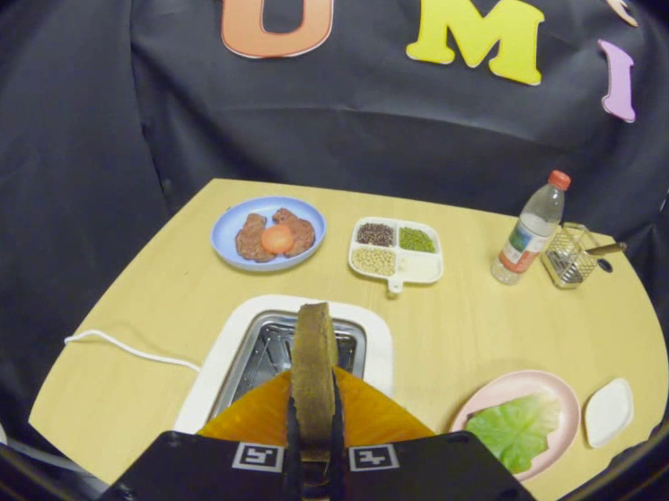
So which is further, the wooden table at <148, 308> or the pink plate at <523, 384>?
the wooden table

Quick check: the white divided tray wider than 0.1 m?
yes

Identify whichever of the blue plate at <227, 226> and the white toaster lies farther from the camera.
the blue plate

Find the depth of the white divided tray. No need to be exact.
about 0.45 m

